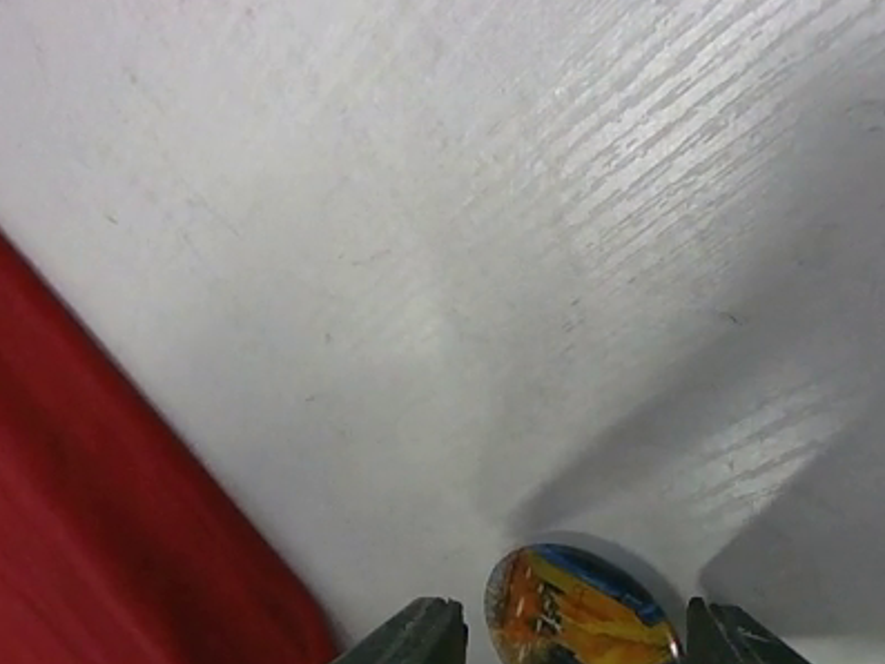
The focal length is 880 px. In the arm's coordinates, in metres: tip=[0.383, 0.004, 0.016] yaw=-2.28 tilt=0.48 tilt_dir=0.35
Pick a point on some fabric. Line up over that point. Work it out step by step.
Fabric: at (79, 604)
Going straight down, the gripper lands at: (580, 539)
Offset right in the picture: about -0.156 m
Offset up in the picture: about -0.081 m
Picture right, in the arm's axes = (cos(yaw), sin(yaw)) = (cos(-2.28), sin(-2.28)) = (-0.651, -0.759)
Picture up, in the arm's axes = (-sin(yaw), cos(yaw)) = (0.759, -0.651)
Move = offset right * picture right + offset up * picture up = -0.156 * (-0.651, -0.759) + (-0.081) * (0.759, -0.651) = (0.040, 0.171) m
Goal = tip + move = (0.383, 0.004) + (0.040, 0.171) = (0.423, 0.175) m
Distance to move = sqrt(0.040^2 + 0.171^2) = 0.176 m
Already lined up (within 0.02 m)? 0.176 >= 0.02, so no
